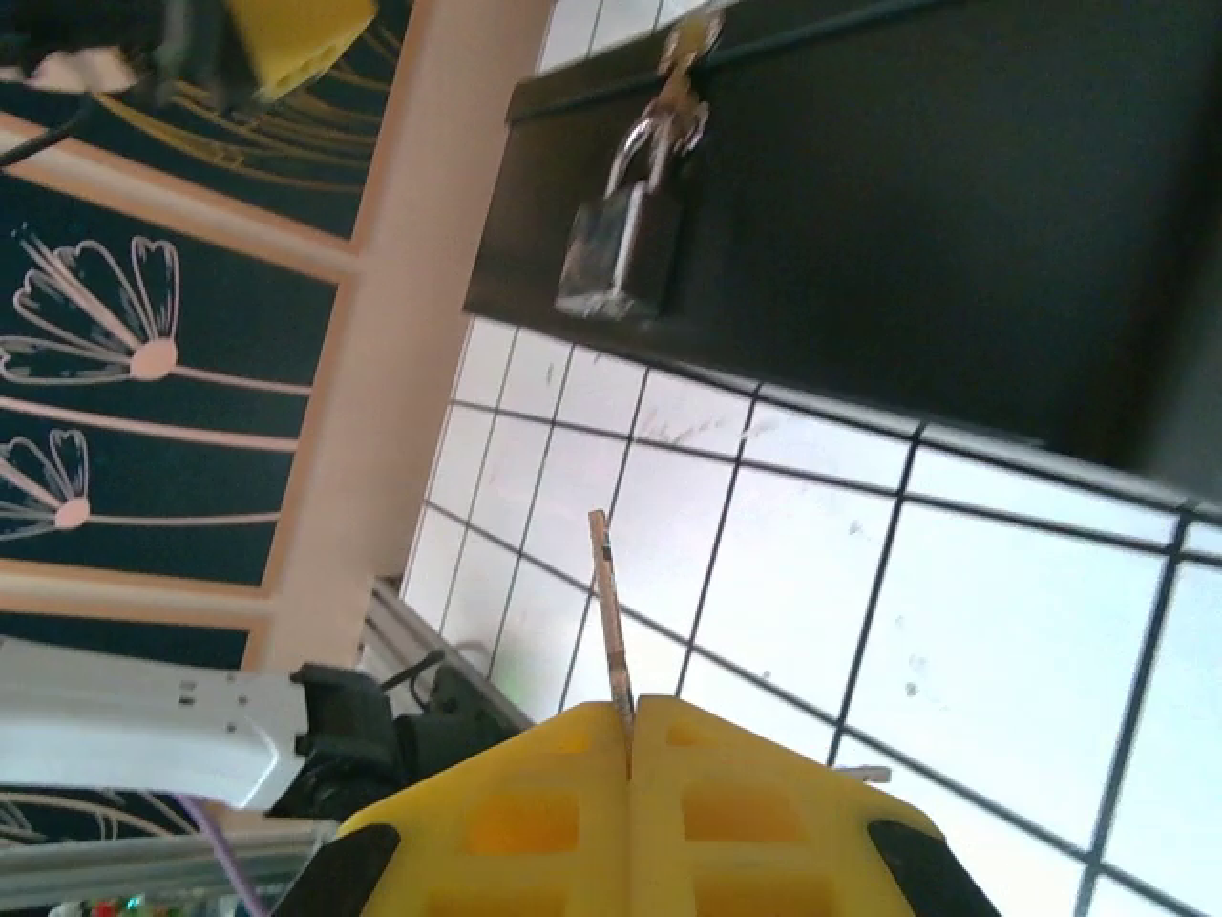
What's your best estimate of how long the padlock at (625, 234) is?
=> About 5.2 centimetres.
